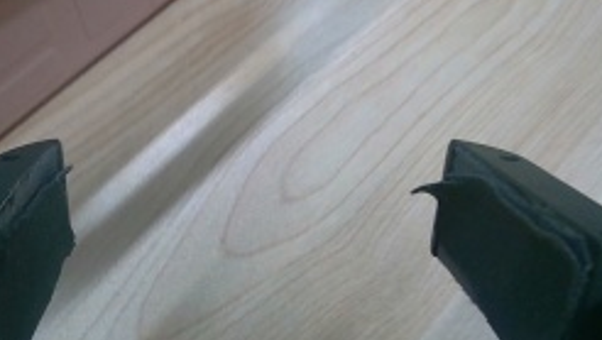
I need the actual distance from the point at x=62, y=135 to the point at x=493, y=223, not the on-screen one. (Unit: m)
0.114 meters
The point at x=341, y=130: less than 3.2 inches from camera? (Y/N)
N
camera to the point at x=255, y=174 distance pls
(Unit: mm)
146 millimeters
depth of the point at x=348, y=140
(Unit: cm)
15.3 centimeters
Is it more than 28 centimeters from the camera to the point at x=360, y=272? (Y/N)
N
